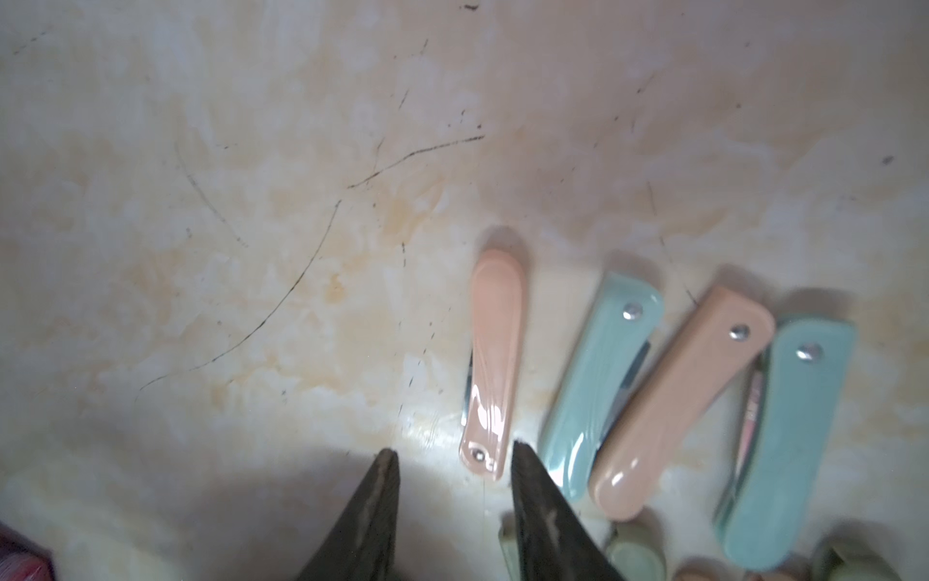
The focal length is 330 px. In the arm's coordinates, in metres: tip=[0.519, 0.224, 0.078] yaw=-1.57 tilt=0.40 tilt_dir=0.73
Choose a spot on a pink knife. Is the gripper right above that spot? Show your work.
Pink knife: pixel (494, 352)
Where the gripper would land: (491, 384)
Error right in the picture ≈ 0.001 m
Error up in the picture ≈ 0.015 m
Picture right, in the arm's axes = (cos(yaw), sin(yaw)) = (cos(-1.57), sin(-1.57)) = (0.001, -1.000)
Picture up, in the arm's axes = (-sin(yaw), cos(yaw)) = (1.000, 0.001)
Move = error right · picture right + error up · picture up = 0.001 · (0.001, -1.000) + 0.015 · (1.000, 0.001) = (0.015, -0.001) m
Target = tip + move = (0.519, 0.224) + (0.015, -0.001) = (0.534, 0.223) m
Length of the move = √(0.015² + (-0.001)²) = 0.015 m
Lined up (within 0.02 m)? 0.015 < 0.02, so yes
